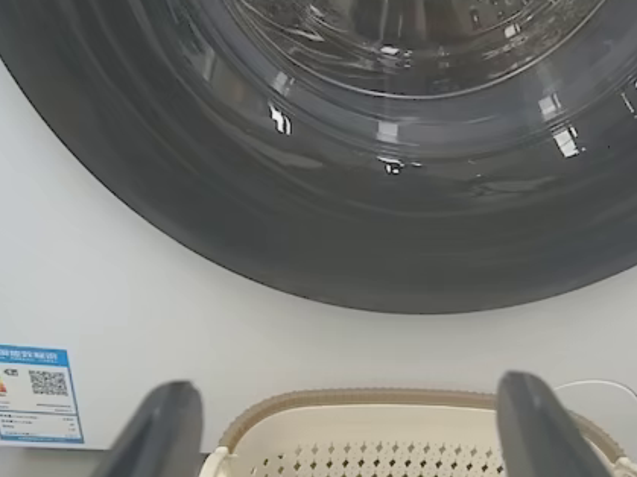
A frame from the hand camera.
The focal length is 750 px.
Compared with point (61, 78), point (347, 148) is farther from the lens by 6.0 centimetres.
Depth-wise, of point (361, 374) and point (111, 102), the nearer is point (111, 102).
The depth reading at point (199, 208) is 43.1 centimetres.
